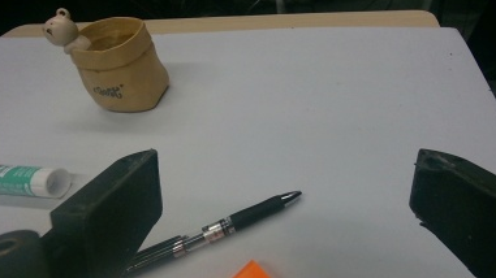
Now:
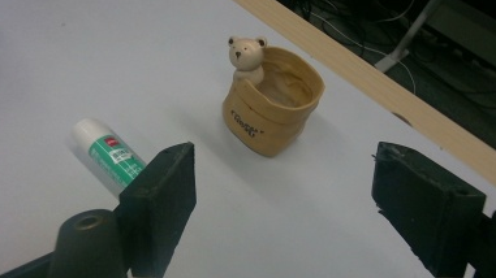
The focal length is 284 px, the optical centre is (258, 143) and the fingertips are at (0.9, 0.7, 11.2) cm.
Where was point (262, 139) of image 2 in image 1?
[129, 94]
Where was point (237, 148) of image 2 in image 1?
[122, 118]
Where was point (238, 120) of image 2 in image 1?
[101, 92]
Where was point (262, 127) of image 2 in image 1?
[118, 81]
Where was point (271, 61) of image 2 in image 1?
[103, 36]
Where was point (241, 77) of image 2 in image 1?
[70, 50]
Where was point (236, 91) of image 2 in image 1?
[80, 68]
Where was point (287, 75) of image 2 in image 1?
[121, 38]
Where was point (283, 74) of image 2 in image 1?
[117, 39]
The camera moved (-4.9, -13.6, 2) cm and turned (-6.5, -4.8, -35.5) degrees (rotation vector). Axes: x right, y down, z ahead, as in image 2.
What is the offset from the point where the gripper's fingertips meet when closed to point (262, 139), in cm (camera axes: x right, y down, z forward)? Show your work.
In image 1: (129, 94)
Lens distortion: small
Corrected for the turn = (129, 94) rotated by (6.5, 4.8, 35.5) degrees = (213, 3)
Parallax in y = 3 - 139 = -136 px
Pixels from centre = 3 - 143 = -140 px
Depth = (focal length * move down - pixels from centre * move ahead) / parallax = (284 * (-13.6) - (-140) * 2) / (-136) = (-3862.4 - (-280)) / (-136) = -3582.4 / (-136) = 26.3 cm
Right of the camera = (x - centre x) * depth / focal length = (262 - 258) * 26.3 / 284 = 0.4 cm
Down from the camera = (y - centre y) * depth / focal length = (139 - 143) * 26.3 / 284 = -0.4 cm
Offset = (right, down, depth) - fingertips = (0.4, -0.4, 26.3) - (0.9, 0.7, 11.2) = (-0.5, -1.1, 15.1) cm
Would the fingertips close on that exact spot? no
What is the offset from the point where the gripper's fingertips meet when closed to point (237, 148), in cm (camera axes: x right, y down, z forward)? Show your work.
In image 1: (122, 118)
Lens distortion: small
Corrected for the turn = (122, 118) rotated by (6.5, 4.8, 35.5) degrees = (194, 21)
Parallax in y = 21 - 148 = -127 px
Pixels from centre = 21 - 143 = -122 px
Depth = (focal length * move down - pixels from centre * move ahead) / parallax = (284 * (-13.6) - (-122) * 2) / (-127) = (-3862.4 - (-244)) / (-127) = -3618.4 / (-127) = 28.5 cm
Right of the camera = (x - centre x) * depth / focal length = (237 - 258) * 28.5 / 284 = -2.1 cm
Down from the camera = (y - centre y) * depth / focal length = (148 - 143) * 28.5 / 284 = 0.5 cm
Offset = (right, down, depth) - fingertips = (-2.1, 0.5, 28.5) - (0.9, 0.7, 11.2) = (-3.0, -0.2, 17.3) cm
Would the fingertips close on that exact spot? no
